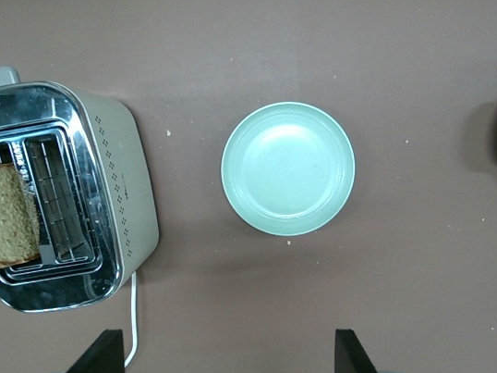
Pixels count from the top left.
If this photo were printed on thin paper and viewed from the front, which side would the toaster be on, right or left?
Left.
To set a cup down right next to the toaster, which side of the image should it go on, right or left?
Left.
